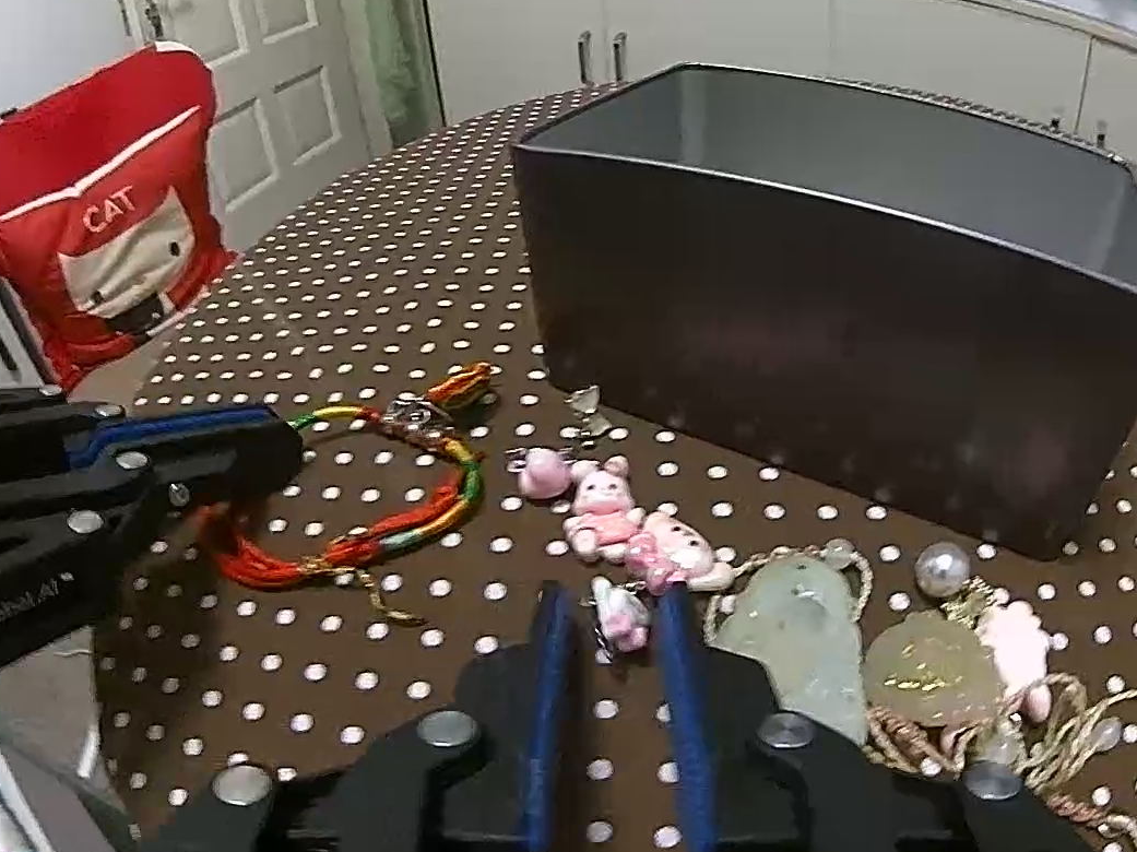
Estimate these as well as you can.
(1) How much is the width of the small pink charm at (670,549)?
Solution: I'd say 1.7 cm.
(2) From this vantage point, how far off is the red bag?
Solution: The camera is 65.2 cm from the red bag.
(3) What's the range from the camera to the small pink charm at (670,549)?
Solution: Somewhere near 12.8 cm.
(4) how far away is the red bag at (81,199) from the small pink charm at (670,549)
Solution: About 94.6 cm.
